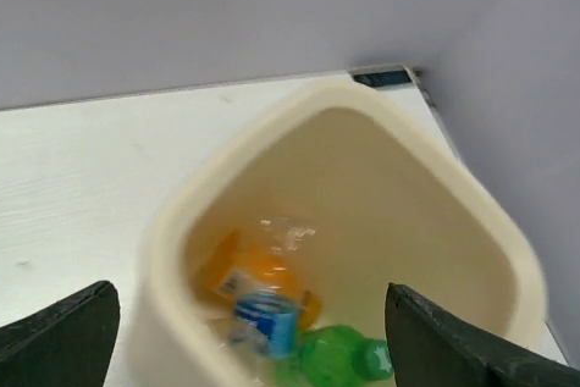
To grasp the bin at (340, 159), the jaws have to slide right.
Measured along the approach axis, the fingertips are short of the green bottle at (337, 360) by 44 millimeters.
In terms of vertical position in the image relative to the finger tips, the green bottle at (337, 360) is further down.
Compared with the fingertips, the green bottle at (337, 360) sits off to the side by 47 millimeters right.
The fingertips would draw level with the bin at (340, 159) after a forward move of 176 millimeters.
